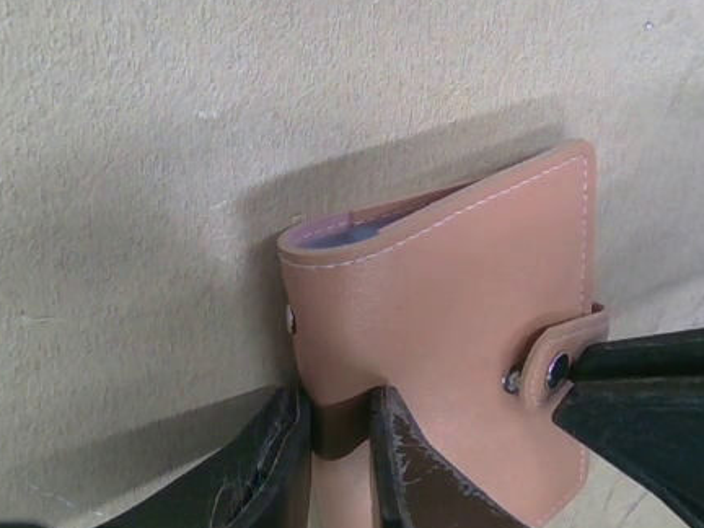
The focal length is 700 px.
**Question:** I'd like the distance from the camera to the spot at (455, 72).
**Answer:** 14.5 cm

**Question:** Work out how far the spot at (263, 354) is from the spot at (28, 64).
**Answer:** 6.8 cm

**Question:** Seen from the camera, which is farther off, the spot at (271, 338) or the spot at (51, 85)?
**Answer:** the spot at (271, 338)

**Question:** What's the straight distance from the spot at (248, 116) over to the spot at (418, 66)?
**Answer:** 3.7 cm

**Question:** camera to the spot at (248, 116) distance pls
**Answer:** 12.6 cm

